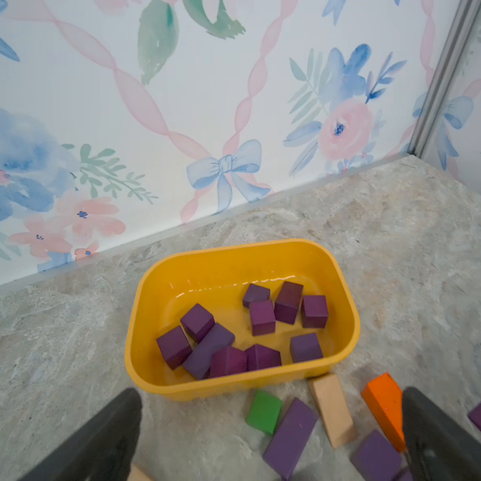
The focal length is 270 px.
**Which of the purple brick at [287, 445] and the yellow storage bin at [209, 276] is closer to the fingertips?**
My pick is the purple brick.

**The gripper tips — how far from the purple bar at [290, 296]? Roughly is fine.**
I estimate 26cm.

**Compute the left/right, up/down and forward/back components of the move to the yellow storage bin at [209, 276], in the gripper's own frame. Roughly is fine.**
You'd move 9cm to the left, 12cm down and 25cm forward.

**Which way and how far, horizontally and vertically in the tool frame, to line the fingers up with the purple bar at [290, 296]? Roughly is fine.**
To line the gripper up with the purple bar at [290, 296] in its own frame, it should move 2cm to the right and 13cm down.

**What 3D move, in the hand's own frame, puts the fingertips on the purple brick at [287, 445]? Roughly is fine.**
In the gripper frame, the offset from the fingertips to the purple brick at [287, 445] is 1cm to the right, 19cm down and 9cm forward.

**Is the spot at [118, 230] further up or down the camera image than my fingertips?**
The spot at [118, 230] is further up in the camera image.

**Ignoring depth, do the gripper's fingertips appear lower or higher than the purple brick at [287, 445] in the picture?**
In the picture, the gripper's fingertips appear higher than the purple brick at [287, 445].

